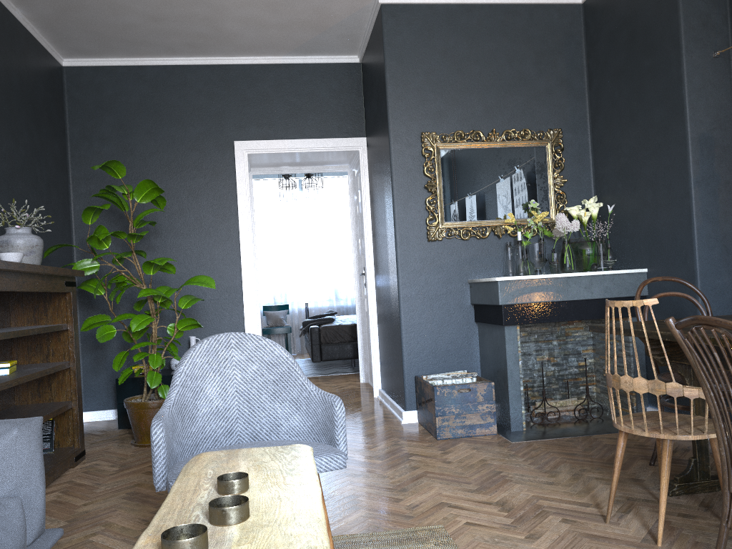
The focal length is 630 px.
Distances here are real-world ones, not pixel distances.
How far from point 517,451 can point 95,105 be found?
431 centimetres

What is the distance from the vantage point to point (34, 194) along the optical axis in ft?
14.7

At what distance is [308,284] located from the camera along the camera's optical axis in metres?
10.0

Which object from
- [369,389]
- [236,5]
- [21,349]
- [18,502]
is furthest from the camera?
[369,389]

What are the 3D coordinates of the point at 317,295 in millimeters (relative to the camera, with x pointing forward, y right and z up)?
(10008, -773, -173)

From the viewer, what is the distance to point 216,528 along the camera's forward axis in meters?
1.09

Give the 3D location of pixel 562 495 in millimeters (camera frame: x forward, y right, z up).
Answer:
(2754, 856, -914)

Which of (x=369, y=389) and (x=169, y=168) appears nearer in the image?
(x=169, y=168)

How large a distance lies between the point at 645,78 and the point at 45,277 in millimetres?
3720

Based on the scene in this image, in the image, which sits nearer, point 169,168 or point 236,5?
point 236,5

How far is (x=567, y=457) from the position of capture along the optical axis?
3.32 m

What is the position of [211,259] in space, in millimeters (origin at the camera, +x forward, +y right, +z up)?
(5393, -1317, 211)

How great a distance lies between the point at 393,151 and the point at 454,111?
532 mm

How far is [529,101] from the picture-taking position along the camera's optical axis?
15.1ft

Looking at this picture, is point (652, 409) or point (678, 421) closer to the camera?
point (678, 421)

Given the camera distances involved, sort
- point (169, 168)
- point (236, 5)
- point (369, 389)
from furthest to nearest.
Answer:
point (369, 389)
point (169, 168)
point (236, 5)

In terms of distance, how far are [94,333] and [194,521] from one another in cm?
456

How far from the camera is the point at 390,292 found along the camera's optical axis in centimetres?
476

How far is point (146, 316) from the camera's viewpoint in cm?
415

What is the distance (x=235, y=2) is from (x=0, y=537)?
3819 mm

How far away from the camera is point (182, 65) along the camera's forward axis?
5388 mm

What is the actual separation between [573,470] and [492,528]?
865 mm

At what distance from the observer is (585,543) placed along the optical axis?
2238 mm
